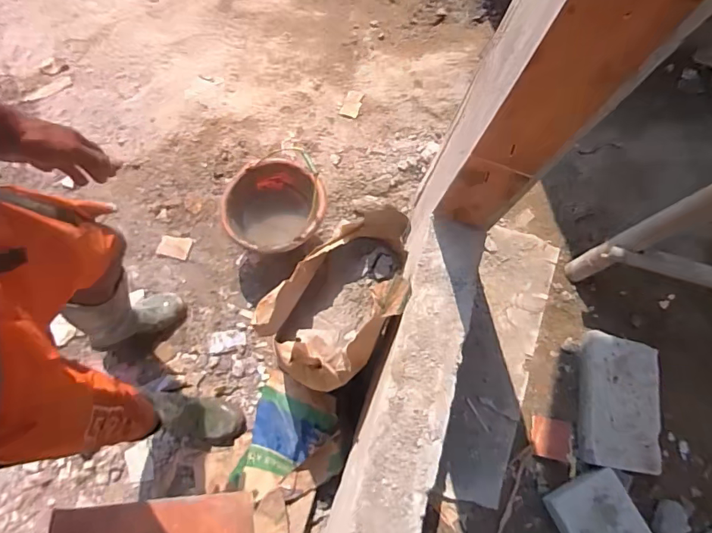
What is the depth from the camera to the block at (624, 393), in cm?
126.4
